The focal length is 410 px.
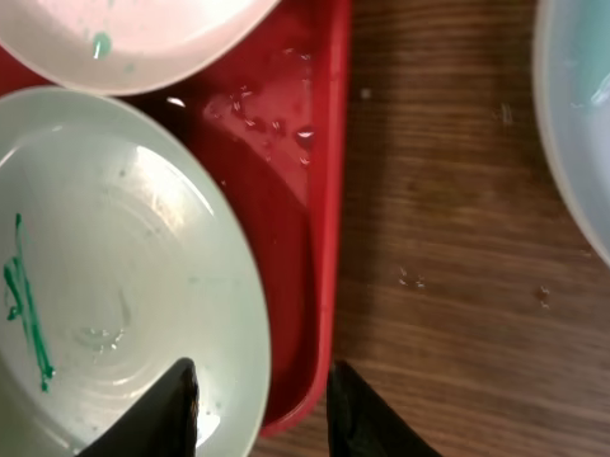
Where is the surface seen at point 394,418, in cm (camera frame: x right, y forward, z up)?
(1.4, 6.8, -3.1)

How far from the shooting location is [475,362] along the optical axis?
0.15m

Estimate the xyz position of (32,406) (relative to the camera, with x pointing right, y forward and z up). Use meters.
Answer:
(-0.145, 0.204, -0.095)

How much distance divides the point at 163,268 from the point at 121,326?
4.0 cm

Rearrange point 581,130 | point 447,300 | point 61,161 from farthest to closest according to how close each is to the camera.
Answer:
1. point 61,161
2. point 447,300
3. point 581,130

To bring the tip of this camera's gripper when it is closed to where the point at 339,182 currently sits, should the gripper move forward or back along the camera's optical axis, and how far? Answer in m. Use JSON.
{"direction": "forward", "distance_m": 0.045}

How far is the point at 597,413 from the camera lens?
0.467 ft

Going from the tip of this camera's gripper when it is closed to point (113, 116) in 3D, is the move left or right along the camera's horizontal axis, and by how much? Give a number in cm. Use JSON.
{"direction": "left", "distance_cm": 6.1}

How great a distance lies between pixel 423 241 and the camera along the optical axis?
0.472ft

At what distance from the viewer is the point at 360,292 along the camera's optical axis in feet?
0.51

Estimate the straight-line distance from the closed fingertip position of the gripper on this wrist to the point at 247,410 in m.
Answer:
0.08

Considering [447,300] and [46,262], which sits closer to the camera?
[447,300]

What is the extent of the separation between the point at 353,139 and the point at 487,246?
0.182 ft

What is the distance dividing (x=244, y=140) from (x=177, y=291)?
0.07 metres

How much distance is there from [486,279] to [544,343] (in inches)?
1.08

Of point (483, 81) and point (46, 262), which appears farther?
point (46, 262)

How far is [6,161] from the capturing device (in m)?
0.17

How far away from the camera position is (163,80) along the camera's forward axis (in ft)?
0.44

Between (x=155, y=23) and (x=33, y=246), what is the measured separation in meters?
0.12

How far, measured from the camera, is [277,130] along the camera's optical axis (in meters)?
0.15

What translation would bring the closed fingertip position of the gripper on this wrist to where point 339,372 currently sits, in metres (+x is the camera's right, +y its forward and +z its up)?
(0.017, -0.009, 0.005)

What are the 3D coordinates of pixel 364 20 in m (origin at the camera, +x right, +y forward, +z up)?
(0.018, 0.132, 0.066)

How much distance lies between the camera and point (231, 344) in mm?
166

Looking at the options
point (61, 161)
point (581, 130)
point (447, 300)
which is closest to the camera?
point (581, 130)

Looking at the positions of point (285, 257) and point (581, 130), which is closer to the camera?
point (581, 130)

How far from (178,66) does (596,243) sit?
5.36 inches

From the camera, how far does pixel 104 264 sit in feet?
0.57
